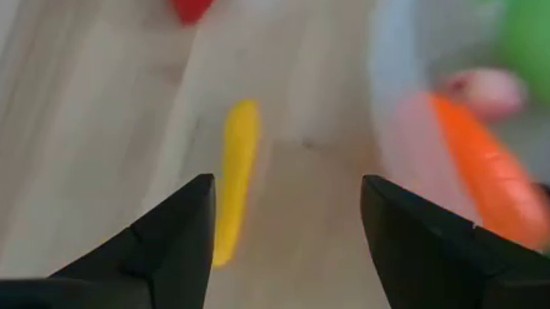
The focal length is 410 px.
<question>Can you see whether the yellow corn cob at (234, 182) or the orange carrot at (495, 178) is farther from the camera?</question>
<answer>the yellow corn cob</answer>
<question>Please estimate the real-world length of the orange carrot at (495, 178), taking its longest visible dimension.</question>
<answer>6.0 centimetres</answer>
